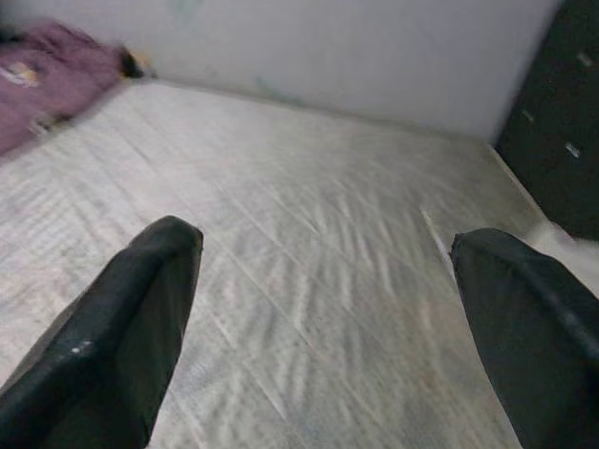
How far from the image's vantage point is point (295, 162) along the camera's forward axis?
3.413 ft

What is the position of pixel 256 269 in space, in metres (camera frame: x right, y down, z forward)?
(-0.076, 0.080, 0.686)

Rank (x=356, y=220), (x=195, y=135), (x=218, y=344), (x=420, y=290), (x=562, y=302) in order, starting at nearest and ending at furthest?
(x=562, y=302) < (x=218, y=344) < (x=420, y=290) < (x=356, y=220) < (x=195, y=135)

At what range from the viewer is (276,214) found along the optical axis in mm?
832

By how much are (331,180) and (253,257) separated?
370 millimetres

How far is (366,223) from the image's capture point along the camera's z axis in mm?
859

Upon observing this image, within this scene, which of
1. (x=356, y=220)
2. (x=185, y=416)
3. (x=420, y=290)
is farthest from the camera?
(x=356, y=220)

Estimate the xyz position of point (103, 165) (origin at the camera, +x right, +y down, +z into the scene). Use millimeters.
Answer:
(-448, -135, 883)

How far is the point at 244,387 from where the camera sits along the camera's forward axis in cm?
50.3

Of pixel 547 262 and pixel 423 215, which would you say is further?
pixel 423 215

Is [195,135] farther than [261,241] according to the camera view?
Yes

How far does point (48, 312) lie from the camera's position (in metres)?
0.549

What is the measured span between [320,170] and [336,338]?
1.766ft

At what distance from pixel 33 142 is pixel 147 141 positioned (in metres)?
0.253

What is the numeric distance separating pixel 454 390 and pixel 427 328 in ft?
0.352

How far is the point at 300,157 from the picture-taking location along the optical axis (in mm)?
1071

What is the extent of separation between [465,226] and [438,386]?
1.529 ft

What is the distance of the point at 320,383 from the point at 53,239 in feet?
1.681

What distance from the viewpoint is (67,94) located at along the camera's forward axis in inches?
43.02

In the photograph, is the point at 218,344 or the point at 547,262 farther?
the point at 218,344

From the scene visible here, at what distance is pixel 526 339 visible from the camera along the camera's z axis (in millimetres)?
72

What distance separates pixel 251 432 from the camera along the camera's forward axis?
0.460 metres

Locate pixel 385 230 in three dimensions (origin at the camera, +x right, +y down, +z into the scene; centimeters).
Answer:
(18.6, 1.3, 84.7)
